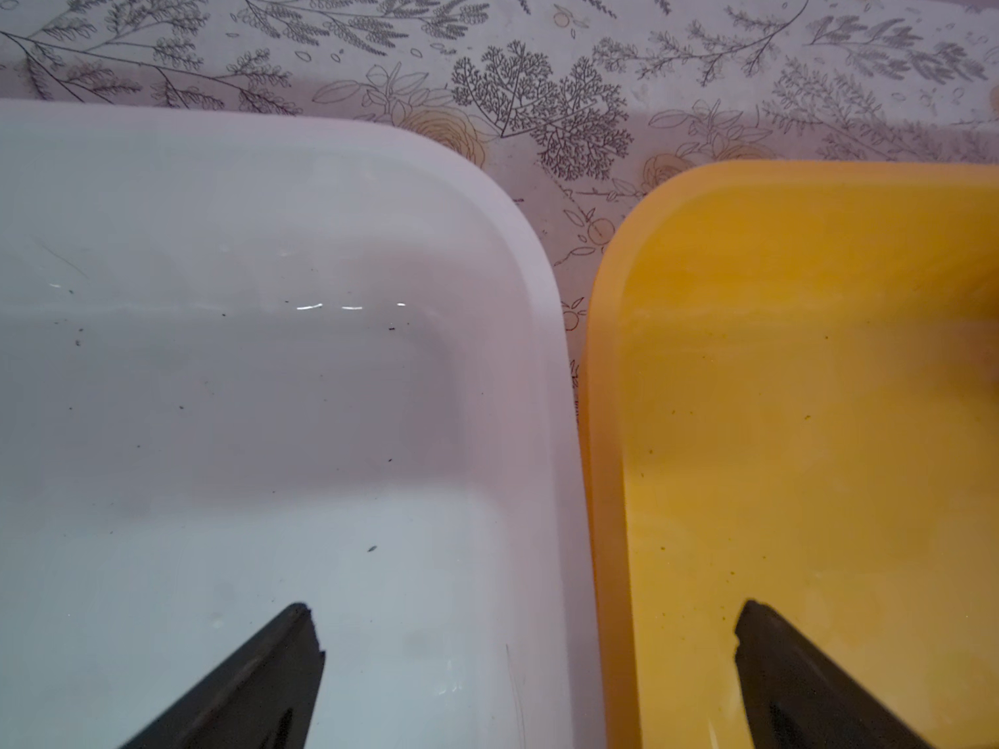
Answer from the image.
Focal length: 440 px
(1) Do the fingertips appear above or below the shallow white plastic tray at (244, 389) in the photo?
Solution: Below.
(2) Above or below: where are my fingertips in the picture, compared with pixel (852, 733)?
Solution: Above.
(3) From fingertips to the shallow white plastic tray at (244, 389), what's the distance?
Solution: 12.9 centimeters.
